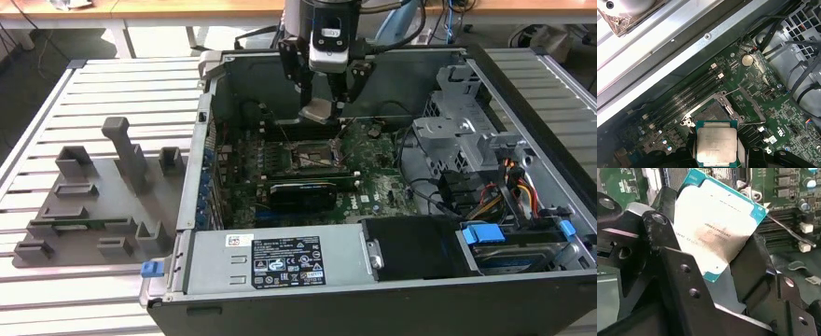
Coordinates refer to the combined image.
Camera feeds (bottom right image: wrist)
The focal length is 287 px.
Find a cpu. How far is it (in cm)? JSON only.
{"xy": [718, 228], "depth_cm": 14.7}
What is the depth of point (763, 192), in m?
0.25
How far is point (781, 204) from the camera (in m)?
0.26
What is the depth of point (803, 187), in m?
0.25
